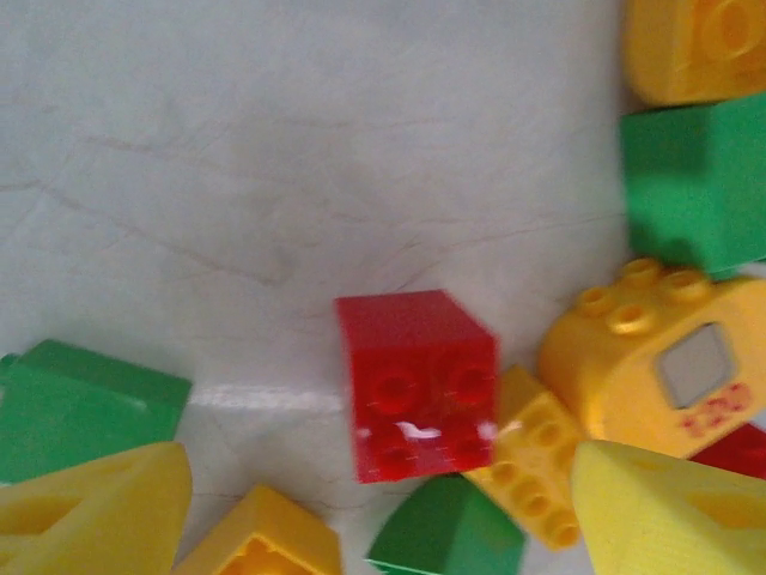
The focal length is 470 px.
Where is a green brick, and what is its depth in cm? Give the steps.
Position in the image: (695, 161)
Opposite edges: (693, 107), (693, 265)
Apparent size = 265 - 107 = 158 px
Real size ≈ 3.8 cm
Distance from the camera = focal length * real size / apparent size = 470 * 3.8 / 158 = 11.3 cm
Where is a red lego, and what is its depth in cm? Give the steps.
Position in the image: (421, 356)
Opposite edges: (352, 390), (496, 373)
Apparent size = sqrt((496 - 352)^2 + (390 - 373)^2) = 145 px
Real size ≈ 3.0 cm
Distance from the camera = focal length * real size / apparent size = 470 * 3.0 / 145 = 9.7 cm
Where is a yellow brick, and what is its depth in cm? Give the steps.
Position in the image: (524, 479)
Opposite edges: (498, 504), (573, 420)
Apparent size = sqrt((573 - 498)^2 + (504 - 420)^2) = 113 px
Real size ≈ 3.2 cm
Distance from the camera = focal length * real size / apparent size = 470 * 3.2 / 113 = 13.3 cm
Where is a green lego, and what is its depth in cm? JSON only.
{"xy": [76, 404], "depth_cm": 10.9}
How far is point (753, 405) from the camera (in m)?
0.12
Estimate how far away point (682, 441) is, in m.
0.12
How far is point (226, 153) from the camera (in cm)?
11.5
